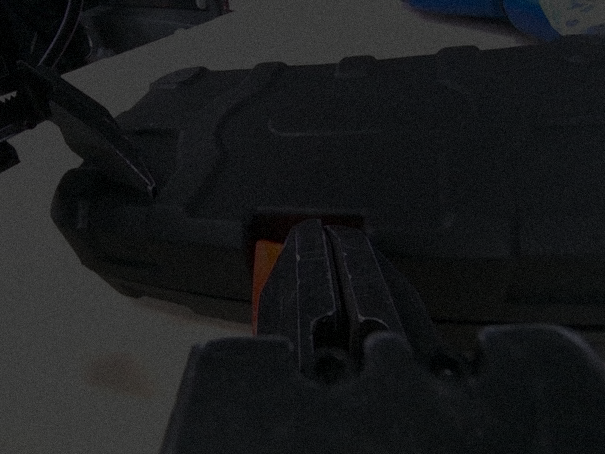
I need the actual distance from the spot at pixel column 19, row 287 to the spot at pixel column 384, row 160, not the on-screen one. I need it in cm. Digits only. 19.6
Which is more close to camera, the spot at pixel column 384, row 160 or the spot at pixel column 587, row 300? spot at pixel column 587, row 300
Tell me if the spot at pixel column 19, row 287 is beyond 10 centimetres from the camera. Yes
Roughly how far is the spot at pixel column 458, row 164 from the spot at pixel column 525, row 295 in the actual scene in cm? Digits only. 4.4
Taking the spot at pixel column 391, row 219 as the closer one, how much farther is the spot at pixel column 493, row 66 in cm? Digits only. 4.9
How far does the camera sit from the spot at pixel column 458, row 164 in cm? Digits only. 12.0
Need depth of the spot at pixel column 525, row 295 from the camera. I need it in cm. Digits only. 10.5
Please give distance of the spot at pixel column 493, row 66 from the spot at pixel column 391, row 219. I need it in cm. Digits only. 9.9
